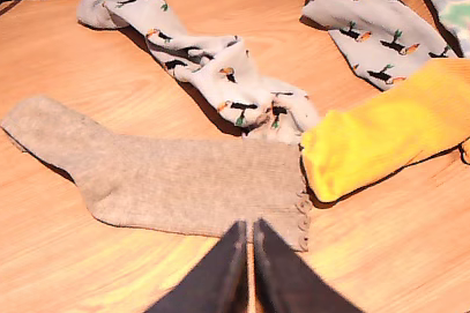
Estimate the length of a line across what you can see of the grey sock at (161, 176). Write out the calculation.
Actual span ≈ 21.8 cm
Endpoints: (28, 151), (311, 206)
Span in the image = √((311 - 28)² + (206 - 151)²) = 288 px
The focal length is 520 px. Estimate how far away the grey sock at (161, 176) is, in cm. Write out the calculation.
Distance = focal length · actual span / span in the image = 520 · 21.8 / 288 = 39.4 cm
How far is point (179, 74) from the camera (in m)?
0.424
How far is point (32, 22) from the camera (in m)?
0.502
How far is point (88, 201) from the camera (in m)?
0.377
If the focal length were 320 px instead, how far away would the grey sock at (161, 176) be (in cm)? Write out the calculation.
Distance = focal length · actual span / span in the image = 320 · 21.8 / 288 = 24.2 cm
